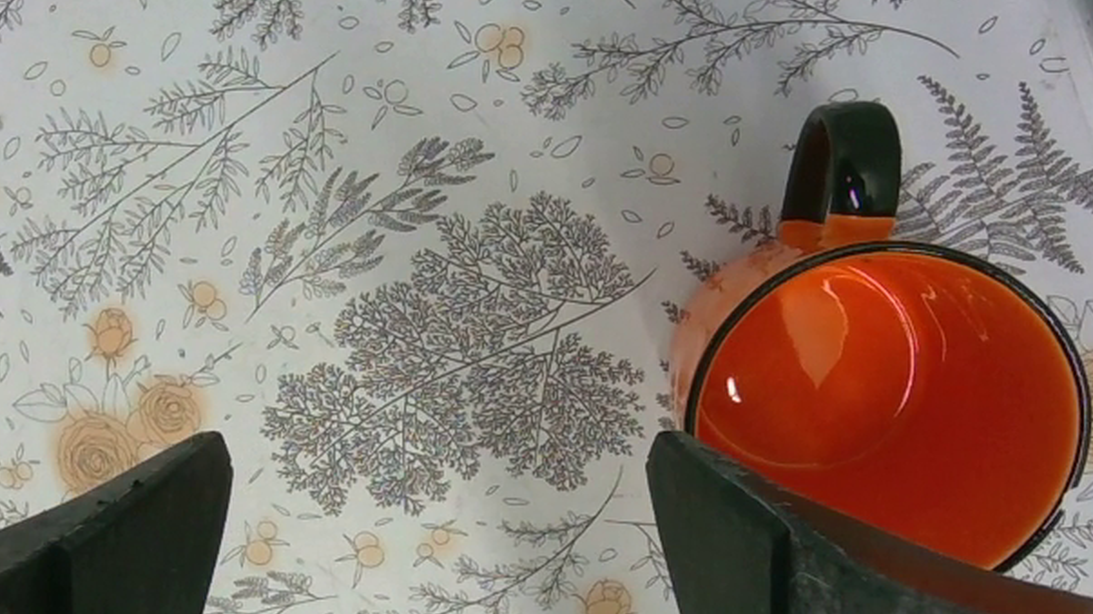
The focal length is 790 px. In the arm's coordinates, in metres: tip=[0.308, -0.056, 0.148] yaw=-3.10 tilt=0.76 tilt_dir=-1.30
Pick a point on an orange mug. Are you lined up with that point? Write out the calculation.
Orange mug: pixel (887, 393)
Spot straight below the gripper: (524, 350)
Offset right in the picture ≈ 0.119 m
Offset up in the picture ≈ -0.011 m
Picture right, in the arm's axes = (cos(yaw), sin(yaw)) = (cos(-3.10), sin(-3.10)) = (-0.999, -0.042)
Picture up, in the arm's axes = (-sin(yaw), cos(yaw)) = (0.042, -0.999)
Move = offset right × picture right + offset up × picture up = 0.119 × (-0.999, -0.042) + (-0.011) × (0.042, -0.999) = (-0.119, 0.006) m
Target = tip + move = (0.308, -0.056) + (-0.119, 0.006) = (0.189, -0.050) m
Distance to move = √((-0.119)² + 0.006²) = 0.119 m
Lined up (within 0.02 m)? 0.119 ≥ 0.02, so no
